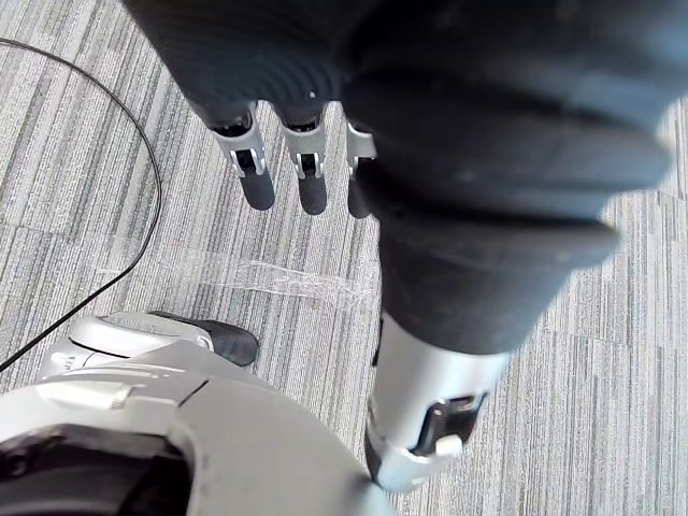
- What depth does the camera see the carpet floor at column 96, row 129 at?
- 53.9 cm
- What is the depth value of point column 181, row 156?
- 57.3 cm
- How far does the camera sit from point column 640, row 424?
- 84.7 cm
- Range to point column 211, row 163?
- 58.5 cm
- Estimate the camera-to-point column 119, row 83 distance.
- 55.8 cm
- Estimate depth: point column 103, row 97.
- 54.8 cm
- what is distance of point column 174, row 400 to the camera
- 13.4 cm
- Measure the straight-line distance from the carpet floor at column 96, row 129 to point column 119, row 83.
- 9.2 cm
